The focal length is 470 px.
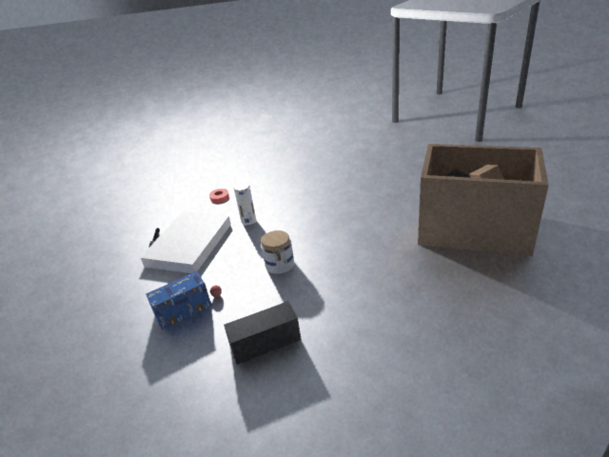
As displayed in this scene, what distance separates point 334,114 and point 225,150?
0.550 meters

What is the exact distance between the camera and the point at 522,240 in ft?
4.039

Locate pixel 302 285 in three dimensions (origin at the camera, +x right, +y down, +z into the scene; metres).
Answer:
(-0.006, 0.151, 1.254)

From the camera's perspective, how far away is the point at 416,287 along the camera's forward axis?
1.202 metres

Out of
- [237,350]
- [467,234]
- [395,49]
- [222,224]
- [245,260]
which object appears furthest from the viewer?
[395,49]

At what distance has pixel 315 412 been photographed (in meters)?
0.942

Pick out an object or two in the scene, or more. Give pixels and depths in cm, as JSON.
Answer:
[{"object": "box", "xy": [186, 242], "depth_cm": 140.9}, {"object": "block", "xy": [263, 331], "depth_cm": 103.7}]

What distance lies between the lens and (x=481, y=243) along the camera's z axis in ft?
4.182

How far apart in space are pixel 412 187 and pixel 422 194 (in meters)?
0.363

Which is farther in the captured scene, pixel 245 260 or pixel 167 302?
pixel 245 260

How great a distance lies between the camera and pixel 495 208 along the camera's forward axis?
1201mm

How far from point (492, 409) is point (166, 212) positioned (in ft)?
3.882

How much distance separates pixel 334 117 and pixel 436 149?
88.7 centimetres

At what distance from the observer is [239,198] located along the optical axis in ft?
4.761

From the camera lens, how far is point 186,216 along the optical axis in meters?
1.527

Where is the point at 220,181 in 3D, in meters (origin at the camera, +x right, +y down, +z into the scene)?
(-0.319, -0.178, 1.775)

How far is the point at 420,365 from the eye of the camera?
1.008m

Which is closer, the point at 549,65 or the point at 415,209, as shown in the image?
the point at 415,209
